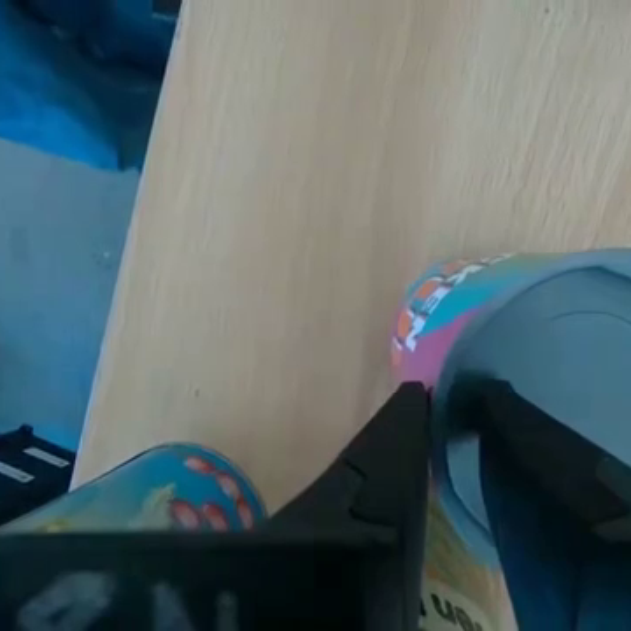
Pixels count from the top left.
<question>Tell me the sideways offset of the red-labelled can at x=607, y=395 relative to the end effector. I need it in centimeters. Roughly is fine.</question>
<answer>right: 3 centimeters</answer>
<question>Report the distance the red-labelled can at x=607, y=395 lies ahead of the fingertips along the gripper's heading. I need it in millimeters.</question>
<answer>7 millimeters</answer>
